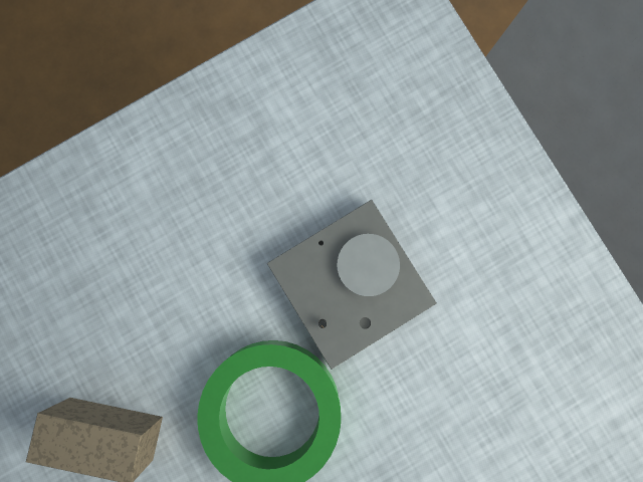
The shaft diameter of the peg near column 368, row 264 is 0.048 m.
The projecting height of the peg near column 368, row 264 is 0.007 m.
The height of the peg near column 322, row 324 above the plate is 0.009 m.
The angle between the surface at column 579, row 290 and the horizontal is 0°.
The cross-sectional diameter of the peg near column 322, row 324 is 0.006 m.
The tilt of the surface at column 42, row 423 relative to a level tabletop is 0°.
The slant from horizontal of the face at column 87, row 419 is 89°.
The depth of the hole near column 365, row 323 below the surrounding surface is 0.003 m.
